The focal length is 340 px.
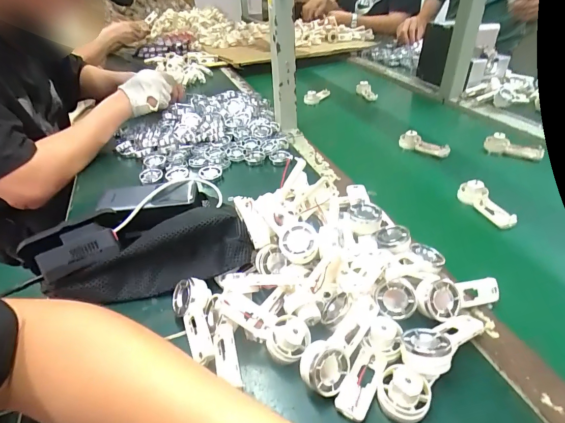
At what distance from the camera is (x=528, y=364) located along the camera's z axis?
0.994 ft

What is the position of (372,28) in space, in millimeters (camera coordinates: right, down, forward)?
(401, -813, 1515)

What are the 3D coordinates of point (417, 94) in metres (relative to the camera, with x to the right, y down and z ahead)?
(0.369, -0.320, 0.934)

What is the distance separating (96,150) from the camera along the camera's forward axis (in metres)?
0.643

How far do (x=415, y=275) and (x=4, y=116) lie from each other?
65.6 cm

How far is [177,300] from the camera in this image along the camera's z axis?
1.188ft

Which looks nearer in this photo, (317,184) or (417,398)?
(417,398)

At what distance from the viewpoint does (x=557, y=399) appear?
27.8 cm

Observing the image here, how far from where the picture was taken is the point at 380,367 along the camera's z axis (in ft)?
0.997

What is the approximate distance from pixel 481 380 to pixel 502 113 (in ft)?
2.125

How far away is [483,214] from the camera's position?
0.485 meters

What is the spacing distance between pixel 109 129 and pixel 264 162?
1.012 ft

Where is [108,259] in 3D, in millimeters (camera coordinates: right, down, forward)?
(-190, 52, 373)

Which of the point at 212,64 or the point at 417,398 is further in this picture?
the point at 212,64

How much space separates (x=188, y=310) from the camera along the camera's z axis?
34.0cm

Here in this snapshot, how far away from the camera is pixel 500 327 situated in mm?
333

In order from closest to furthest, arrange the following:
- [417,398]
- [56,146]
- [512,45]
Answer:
[417,398] → [56,146] → [512,45]

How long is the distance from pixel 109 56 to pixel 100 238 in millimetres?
1261

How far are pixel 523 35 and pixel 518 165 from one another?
1015 mm

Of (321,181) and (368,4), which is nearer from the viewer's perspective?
(321,181)

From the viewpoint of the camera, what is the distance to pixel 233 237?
1.260 ft

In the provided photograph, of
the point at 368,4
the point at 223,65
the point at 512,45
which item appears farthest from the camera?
the point at 368,4

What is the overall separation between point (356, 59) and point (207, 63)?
1.663 ft
